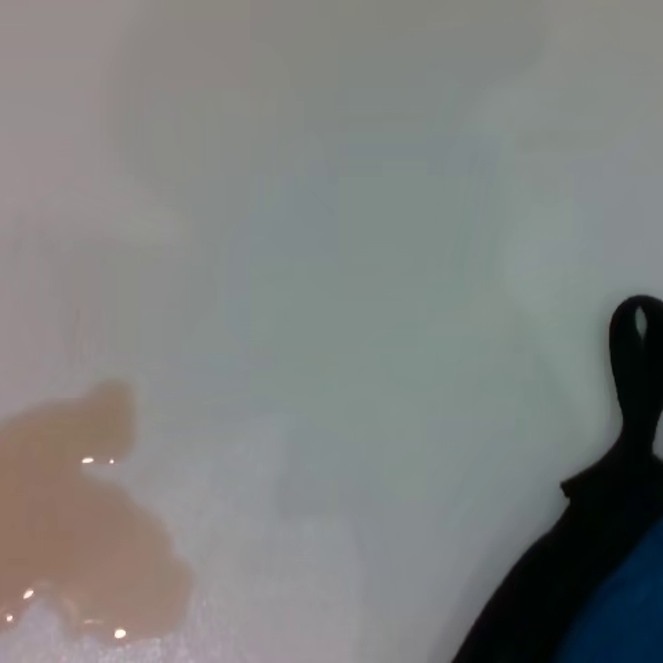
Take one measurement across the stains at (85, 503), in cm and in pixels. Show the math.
True size ≈ 5.1 cm
Edges: (83, 396), (88, 633)
Size in the image = √((88 − 83)² + (633 − 396)²) = 237 px
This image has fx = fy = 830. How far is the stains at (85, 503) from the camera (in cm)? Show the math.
Depth = focal length × true size ÷ size in the image = 830 × 5.1 ÷ 237 = 17.9 cm
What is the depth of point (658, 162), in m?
0.210
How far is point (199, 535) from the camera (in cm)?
18.3
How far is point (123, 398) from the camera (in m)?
0.190
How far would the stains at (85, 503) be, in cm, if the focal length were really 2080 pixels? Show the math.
Depth = focal length × true size ÷ size in the image = 2080 × 5.1 ÷ 237 = 44.8 cm
